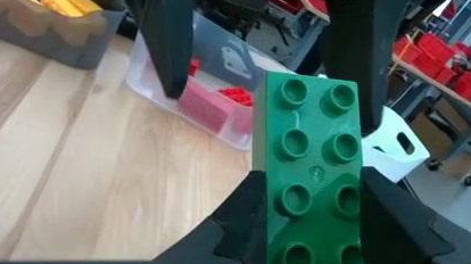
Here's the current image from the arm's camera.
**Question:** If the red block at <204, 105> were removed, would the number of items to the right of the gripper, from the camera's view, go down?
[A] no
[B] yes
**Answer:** [A] no

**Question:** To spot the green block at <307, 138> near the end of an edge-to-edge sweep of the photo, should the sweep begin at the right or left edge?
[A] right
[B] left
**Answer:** [B] left

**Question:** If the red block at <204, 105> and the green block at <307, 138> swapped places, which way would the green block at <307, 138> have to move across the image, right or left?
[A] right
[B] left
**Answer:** [B] left

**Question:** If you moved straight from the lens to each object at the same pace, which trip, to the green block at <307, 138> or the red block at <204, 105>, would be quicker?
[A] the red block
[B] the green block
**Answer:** [B] the green block

